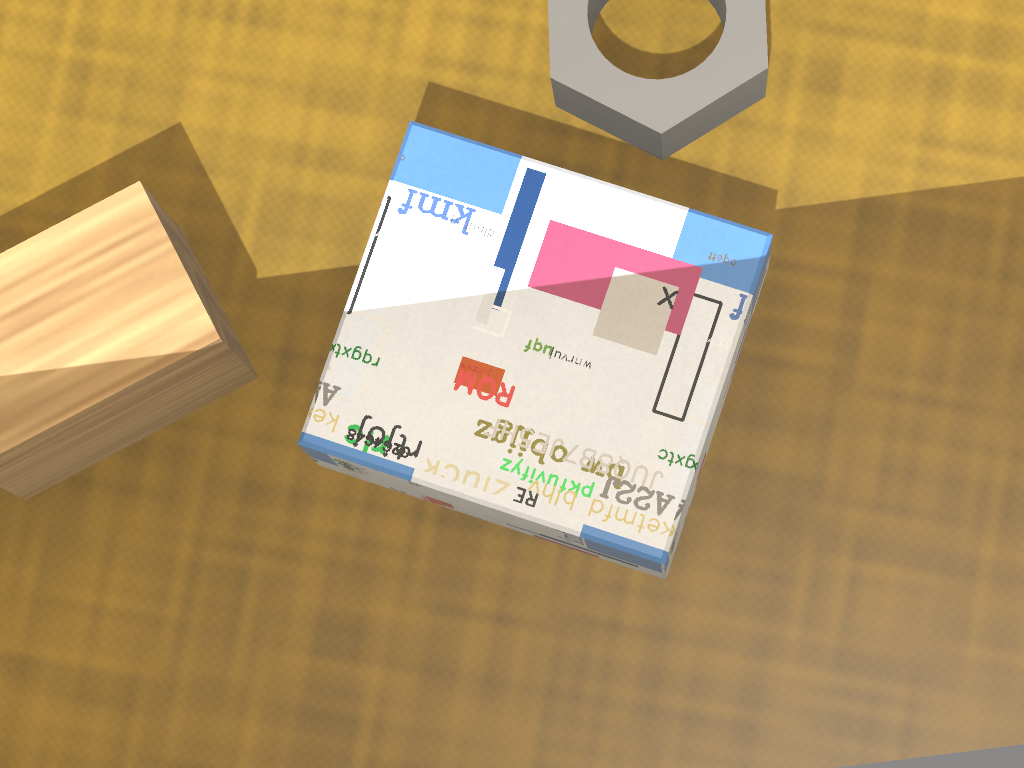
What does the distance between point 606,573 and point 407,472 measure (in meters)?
0.05

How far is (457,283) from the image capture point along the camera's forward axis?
0.48 metres

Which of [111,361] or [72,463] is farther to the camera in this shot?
[72,463]

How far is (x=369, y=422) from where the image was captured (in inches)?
18.88

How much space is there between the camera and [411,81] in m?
0.52

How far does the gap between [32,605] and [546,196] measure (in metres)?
0.12

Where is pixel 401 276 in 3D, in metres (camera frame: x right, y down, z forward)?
(-0.019, -0.018, 0.483)

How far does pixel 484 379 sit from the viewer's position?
0.48 metres

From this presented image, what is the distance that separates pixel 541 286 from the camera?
1.579ft

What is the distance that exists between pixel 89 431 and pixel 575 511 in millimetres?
86

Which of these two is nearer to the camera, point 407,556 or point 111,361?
point 111,361

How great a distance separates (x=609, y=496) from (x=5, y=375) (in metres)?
0.10

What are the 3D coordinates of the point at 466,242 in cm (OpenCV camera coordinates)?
(-0.8, -2.4, 48.3)

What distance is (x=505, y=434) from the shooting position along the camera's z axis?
0.48 meters

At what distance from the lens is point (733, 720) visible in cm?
49.8

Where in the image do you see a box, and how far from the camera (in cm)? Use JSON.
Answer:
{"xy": [537, 348], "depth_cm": 48.0}

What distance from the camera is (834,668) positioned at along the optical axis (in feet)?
1.64
